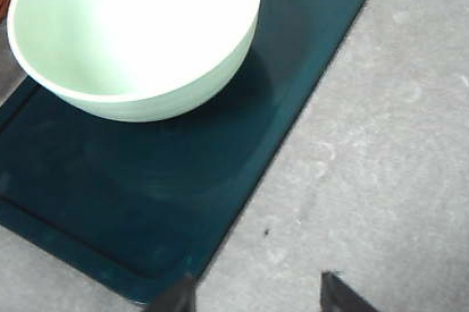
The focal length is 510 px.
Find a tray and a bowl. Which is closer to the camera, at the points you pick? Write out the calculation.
Tray: at (136, 203), depth ≈ 27.9 cm
Bowl: at (131, 18), depth ≈ 32.2 cm
Comparison: 27.9 < 32.2
Closer to the camera: tray
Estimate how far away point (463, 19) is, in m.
0.316
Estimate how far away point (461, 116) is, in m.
0.287
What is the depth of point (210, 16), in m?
0.312
